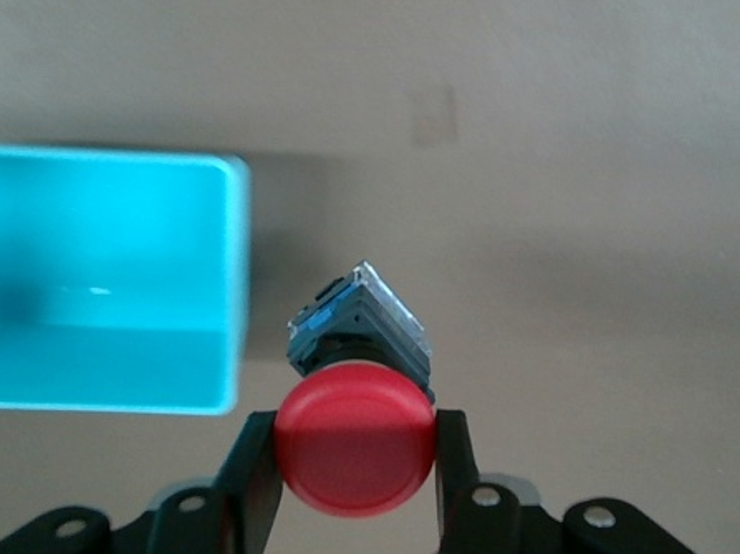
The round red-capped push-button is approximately 36 mm in width.
